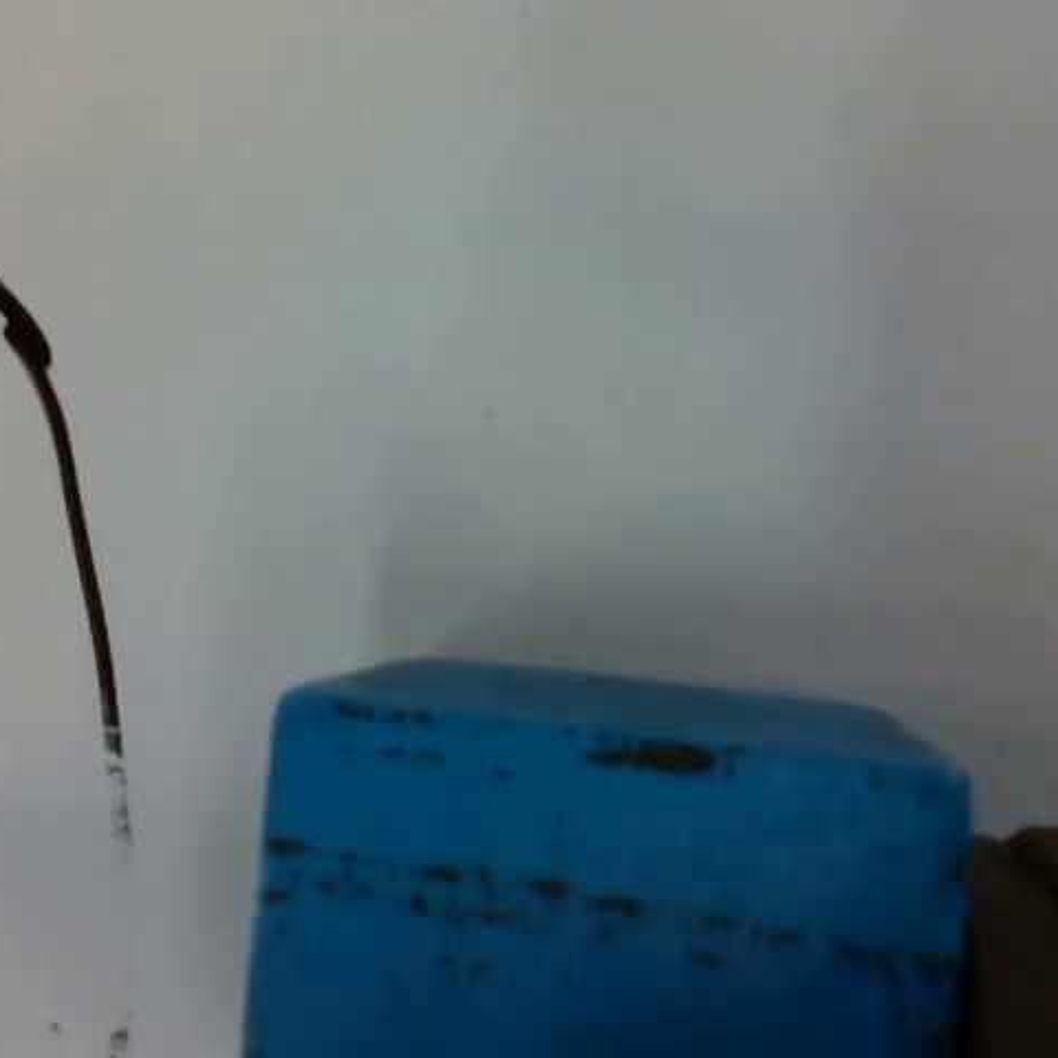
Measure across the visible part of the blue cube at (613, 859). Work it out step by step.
Actual size: about 5.2 cm
Endpoints: (261, 859), (968, 859)
Size in pixels = 968 - 261 = 707 px
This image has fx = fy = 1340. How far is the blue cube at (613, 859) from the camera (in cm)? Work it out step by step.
Depth = focal length * actual size / size in pixels = 1340 * 5.2 / 707 = 9.9 cm
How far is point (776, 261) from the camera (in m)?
0.147
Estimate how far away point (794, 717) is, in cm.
12.2
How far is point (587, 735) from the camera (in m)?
0.101
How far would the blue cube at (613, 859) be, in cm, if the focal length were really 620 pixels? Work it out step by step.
Depth = focal length * actual size / size in pixels = 620 * 5.2 / 707 = 4.6 cm
